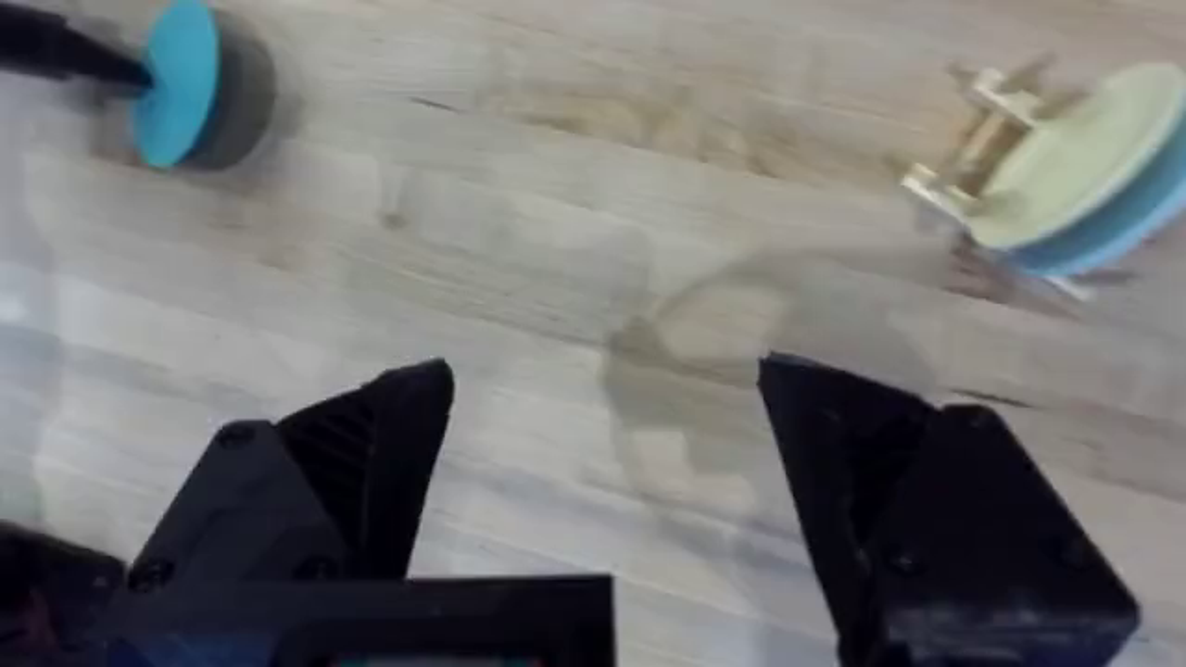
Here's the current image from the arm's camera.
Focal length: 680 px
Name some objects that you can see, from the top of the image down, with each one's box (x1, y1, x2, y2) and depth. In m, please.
1. blue plate: [133, 0, 221, 169], 0.461 m
2. yellow plate: [967, 63, 1186, 250], 0.344 m
3. blue plate: [1006, 119, 1186, 276], 0.324 m

